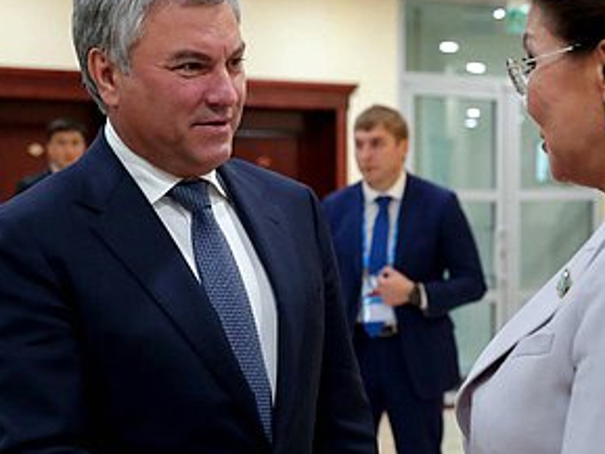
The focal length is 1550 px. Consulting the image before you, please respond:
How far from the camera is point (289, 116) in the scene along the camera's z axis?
1148 cm

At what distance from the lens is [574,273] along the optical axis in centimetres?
168

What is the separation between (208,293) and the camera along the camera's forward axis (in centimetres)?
213

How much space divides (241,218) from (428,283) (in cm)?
323

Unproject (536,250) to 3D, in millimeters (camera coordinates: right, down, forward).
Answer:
(1868, 182, 12234)

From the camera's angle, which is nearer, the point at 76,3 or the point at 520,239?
the point at 76,3

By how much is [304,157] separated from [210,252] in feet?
31.1

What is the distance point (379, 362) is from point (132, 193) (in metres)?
3.39

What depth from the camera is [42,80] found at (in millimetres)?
10354

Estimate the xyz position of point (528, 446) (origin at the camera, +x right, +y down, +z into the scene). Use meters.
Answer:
(0.25, 0.24, 1.66)

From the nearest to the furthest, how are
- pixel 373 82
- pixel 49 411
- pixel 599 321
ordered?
pixel 599 321, pixel 49 411, pixel 373 82

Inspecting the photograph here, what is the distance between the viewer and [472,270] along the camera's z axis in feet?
18.2

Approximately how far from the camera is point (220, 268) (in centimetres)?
217

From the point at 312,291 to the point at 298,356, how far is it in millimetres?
140

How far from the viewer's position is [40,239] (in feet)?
6.74

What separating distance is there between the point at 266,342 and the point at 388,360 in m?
3.29

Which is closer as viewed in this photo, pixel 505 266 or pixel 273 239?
pixel 273 239

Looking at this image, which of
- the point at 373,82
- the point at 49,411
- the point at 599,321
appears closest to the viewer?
the point at 599,321

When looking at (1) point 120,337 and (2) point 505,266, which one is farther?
(2) point 505,266

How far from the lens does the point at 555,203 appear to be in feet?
40.1

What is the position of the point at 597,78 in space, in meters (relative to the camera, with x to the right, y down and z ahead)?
(0.32, -0.16, 1.68)

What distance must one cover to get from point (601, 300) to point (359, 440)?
38.1 inches

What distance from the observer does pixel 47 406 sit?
1979mm
